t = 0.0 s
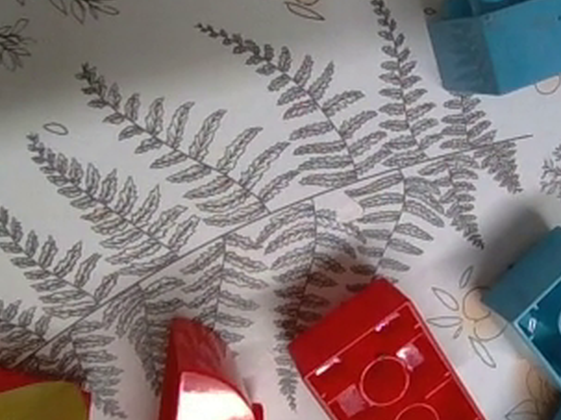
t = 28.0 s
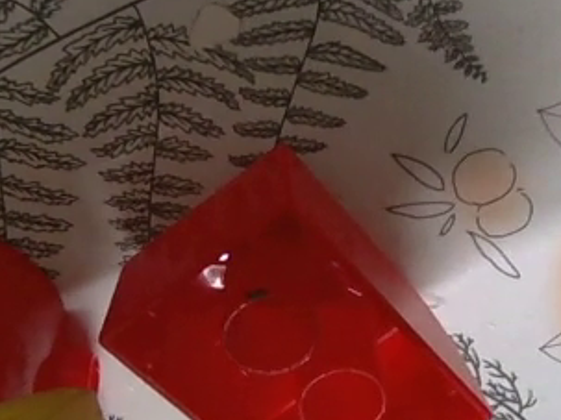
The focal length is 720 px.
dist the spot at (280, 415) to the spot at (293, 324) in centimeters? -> About 1.5 centimetres
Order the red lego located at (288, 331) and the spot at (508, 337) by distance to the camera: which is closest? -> The red lego located at (288, 331)
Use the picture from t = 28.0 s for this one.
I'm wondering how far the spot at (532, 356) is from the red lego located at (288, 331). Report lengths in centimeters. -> About 5.6 centimetres
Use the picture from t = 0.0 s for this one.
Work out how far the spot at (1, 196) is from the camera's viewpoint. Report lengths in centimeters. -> About 17.5 centimetres
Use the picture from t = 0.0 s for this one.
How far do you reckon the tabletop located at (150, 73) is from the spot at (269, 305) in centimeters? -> About 6.7 centimetres
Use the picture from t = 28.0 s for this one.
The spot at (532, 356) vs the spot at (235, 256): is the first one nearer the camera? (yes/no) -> No
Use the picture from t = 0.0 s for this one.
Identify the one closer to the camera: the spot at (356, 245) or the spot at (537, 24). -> The spot at (537, 24)
